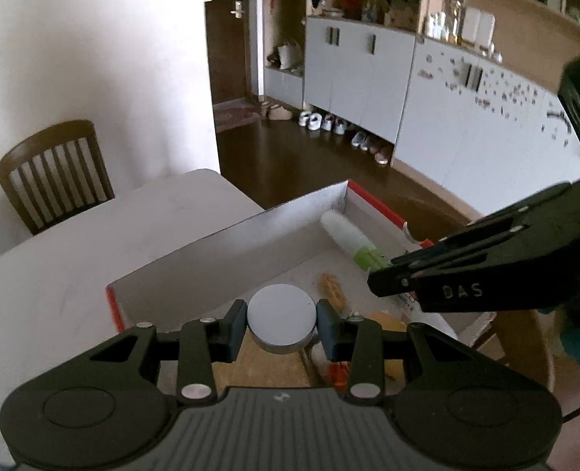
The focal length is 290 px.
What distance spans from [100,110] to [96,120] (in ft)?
0.128

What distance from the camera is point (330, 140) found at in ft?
7.327

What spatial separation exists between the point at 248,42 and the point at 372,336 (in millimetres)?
3055

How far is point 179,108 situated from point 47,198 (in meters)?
0.656

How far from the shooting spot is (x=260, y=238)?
0.298 meters

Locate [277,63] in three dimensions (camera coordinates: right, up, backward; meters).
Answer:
(-0.115, 1.694, -2.475)

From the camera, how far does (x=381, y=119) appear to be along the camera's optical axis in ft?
5.946

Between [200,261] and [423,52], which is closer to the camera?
[200,261]

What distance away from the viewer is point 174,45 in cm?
85.1

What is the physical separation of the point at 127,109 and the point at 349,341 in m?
1.146

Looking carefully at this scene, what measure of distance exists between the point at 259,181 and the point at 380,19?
1.554 metres

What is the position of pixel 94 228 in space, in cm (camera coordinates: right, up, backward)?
(-32.6, 1.3, -40.4)

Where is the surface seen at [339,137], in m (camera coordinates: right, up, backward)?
(0.415, 0.812, -2.277)

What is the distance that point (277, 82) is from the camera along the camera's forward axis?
2.495m

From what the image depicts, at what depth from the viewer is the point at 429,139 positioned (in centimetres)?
158.6

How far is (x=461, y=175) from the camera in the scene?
4.927 ft

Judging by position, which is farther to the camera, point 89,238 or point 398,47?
point 398,47

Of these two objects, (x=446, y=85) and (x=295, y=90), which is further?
(x=295, y=90)

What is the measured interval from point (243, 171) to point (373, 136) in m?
1.043

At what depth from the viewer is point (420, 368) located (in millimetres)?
69

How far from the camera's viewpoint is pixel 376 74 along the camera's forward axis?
164.7 cm

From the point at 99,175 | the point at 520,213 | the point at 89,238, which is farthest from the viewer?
the point at 99,175

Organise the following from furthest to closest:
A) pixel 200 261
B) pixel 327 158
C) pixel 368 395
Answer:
pixel 327 158
pixel 200 261
pixel 368 395
